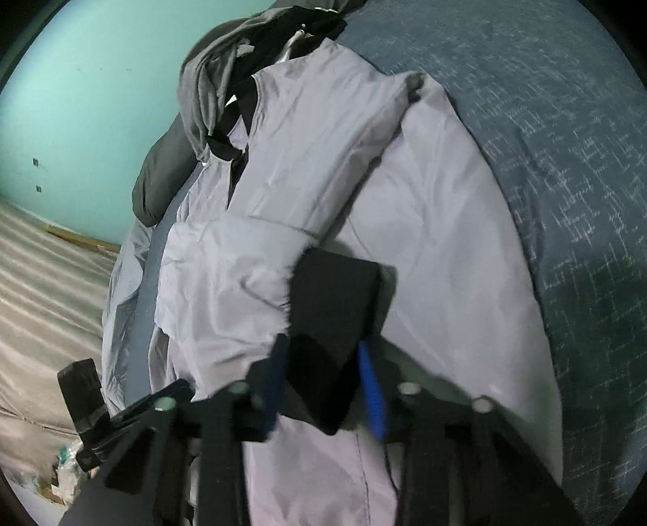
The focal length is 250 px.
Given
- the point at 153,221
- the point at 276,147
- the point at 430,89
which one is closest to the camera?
the point at 430,89

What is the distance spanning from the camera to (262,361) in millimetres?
99

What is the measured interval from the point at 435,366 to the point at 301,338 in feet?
0.220

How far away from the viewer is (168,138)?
2.467 ft

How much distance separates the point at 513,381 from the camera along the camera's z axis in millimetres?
62

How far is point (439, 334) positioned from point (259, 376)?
0.239ft

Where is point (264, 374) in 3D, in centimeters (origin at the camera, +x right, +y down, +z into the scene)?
(-2.2, 3.7, 9.0)

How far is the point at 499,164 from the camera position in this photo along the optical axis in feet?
0.325

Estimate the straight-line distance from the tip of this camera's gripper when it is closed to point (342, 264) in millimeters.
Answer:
44

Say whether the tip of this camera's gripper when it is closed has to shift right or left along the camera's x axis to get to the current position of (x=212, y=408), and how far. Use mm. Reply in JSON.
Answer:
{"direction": "left", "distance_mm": 37}

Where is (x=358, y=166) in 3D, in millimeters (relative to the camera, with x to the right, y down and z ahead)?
(24, -72, 150)

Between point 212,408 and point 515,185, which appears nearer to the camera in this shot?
point 212,408

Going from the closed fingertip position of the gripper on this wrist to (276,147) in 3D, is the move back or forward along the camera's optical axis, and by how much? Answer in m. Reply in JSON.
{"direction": "forward", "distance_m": 0.105}

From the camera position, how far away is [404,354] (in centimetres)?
10.0

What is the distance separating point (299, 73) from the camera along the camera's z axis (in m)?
0.264

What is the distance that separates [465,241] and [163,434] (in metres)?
0.130

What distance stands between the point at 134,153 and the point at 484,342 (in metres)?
1.608

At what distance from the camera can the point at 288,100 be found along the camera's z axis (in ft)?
0.847

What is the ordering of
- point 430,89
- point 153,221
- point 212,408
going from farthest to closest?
point 153,221 > point 430,89 > point 212,408

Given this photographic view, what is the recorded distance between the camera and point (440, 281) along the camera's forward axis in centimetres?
9.7

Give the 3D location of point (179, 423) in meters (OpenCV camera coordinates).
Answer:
(-0.047, 0.048, 0.061)

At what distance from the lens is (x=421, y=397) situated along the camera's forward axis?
70 mm

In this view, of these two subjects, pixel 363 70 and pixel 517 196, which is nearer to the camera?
pixel 517 196

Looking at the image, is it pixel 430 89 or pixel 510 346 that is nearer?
pixel 510 346

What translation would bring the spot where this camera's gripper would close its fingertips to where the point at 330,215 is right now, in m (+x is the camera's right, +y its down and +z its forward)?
(0.004, -0.076, 0.028)

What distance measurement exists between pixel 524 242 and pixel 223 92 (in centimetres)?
57.9

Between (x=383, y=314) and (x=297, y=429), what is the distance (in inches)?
3.24
